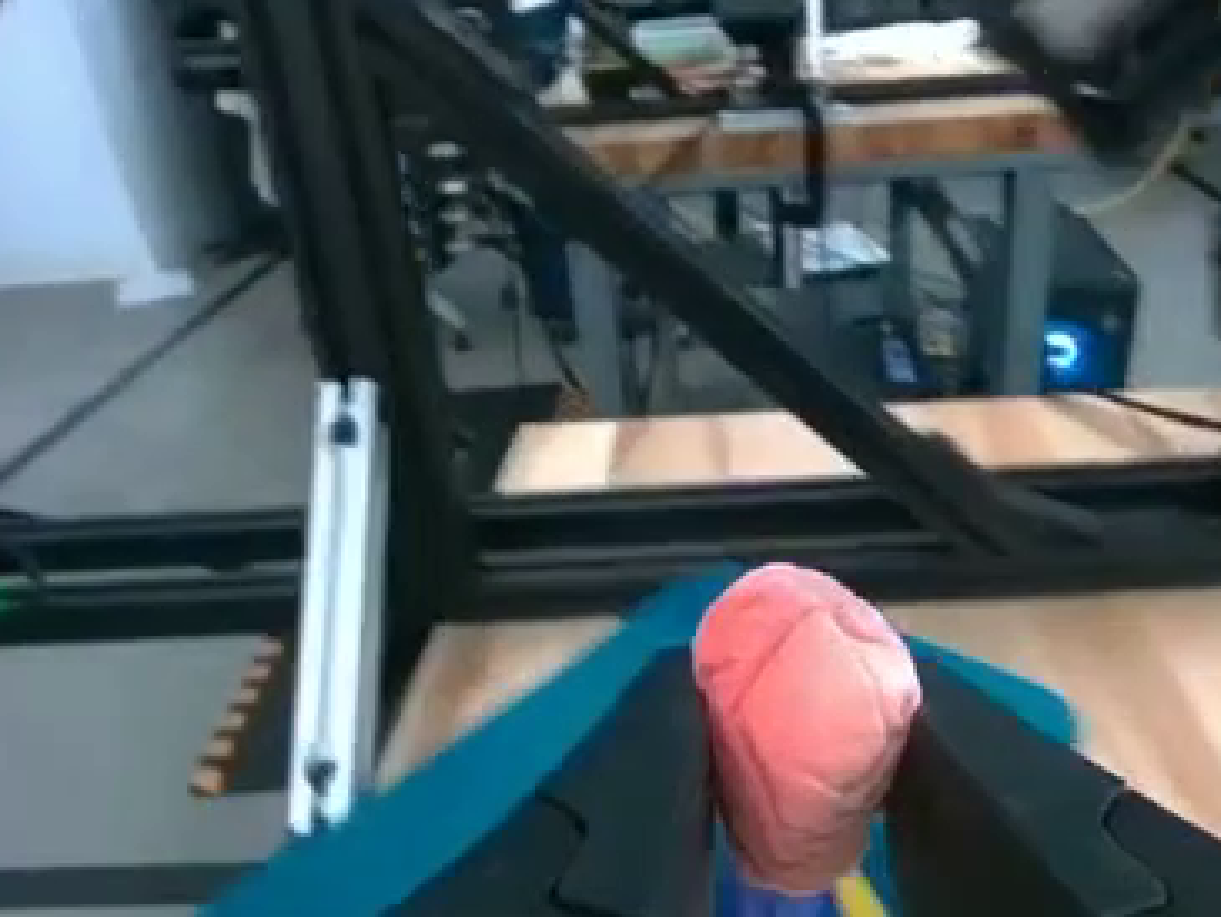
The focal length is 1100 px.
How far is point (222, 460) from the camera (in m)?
2.504
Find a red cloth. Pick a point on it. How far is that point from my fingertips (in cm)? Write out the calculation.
Where the fingertips would meet: at (823, 694), depth ≈ 10.9 cm
Red cloth: at (801, 654), depth ≈ 9.1 cm
Ahead = object depth − fingertip depth = 9.1 − 10.9 = -1.8 cm
Right of the fingertips ≈ -0.4 cm
Down from the fingertips ≈ -0.6 cm
Straight-line distance = √(ahead² + right² + down²) = √((-1.8)² + (-0.4)² + (-0.6)²) = 1.9 cm
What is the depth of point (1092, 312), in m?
1.742
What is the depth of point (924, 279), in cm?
241.6
